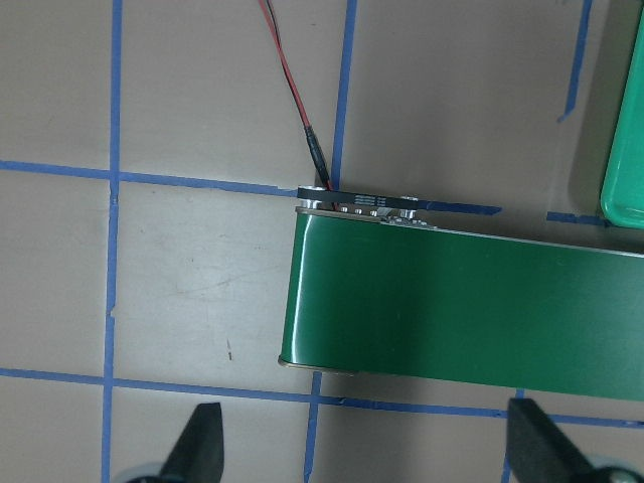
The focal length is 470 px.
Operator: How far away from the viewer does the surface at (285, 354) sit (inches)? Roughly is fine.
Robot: 18 inches
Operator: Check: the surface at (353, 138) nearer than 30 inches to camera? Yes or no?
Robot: yes
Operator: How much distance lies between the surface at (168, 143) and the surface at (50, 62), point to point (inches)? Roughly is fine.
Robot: 6 inches
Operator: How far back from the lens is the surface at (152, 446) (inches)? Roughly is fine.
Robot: 22 inches
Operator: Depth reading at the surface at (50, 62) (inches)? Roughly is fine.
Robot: 19 inches
